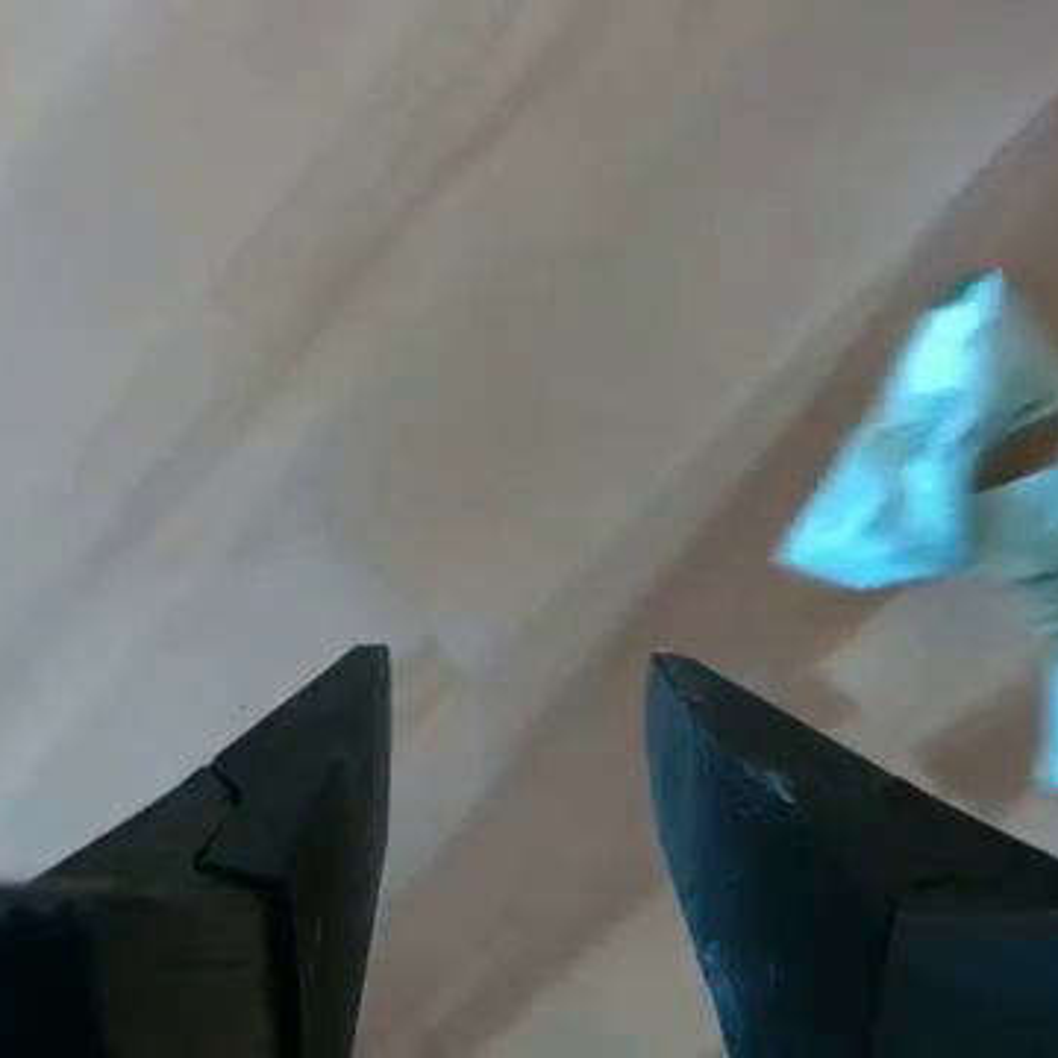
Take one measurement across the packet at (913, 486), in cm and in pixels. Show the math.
Physical size ~ 5.5 cm
Edges: (847, 587), (1027, 315)
Apparent size = sqrt((1027 - 847)**2 + (587 - 315)**2) = 326 px
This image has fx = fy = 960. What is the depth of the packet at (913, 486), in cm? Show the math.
Depth = focal length * physical size / apparent size = 960 * 5.5 / 326 = 16.2 cm
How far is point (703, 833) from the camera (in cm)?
9.3
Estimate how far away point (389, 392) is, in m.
0.18
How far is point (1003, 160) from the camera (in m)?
0.16
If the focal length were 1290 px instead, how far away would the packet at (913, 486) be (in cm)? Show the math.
Depth = focal length * physical size / apparent size = 1290 * 5.5 / 326 = 21.8 cm
